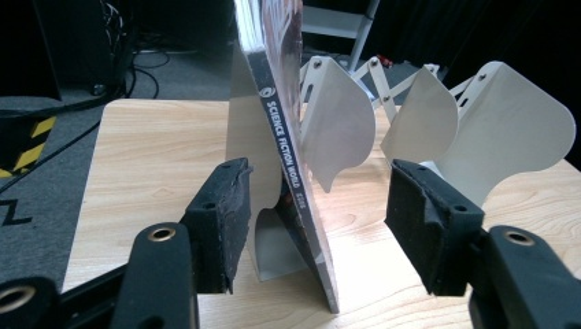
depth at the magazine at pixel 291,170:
5 in.
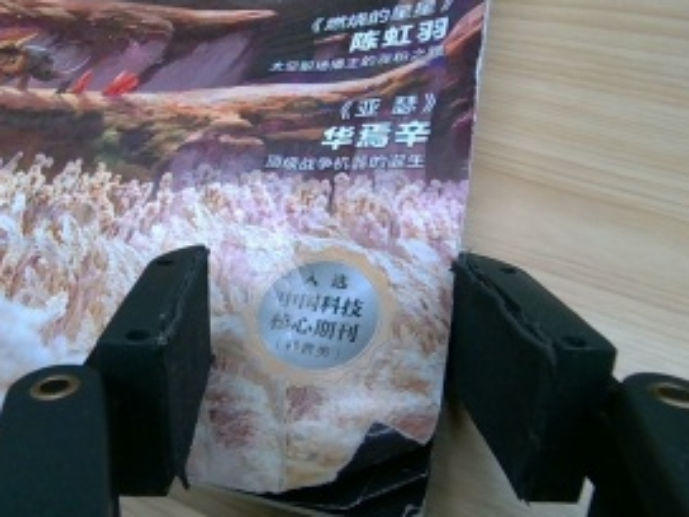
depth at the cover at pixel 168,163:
5 in.
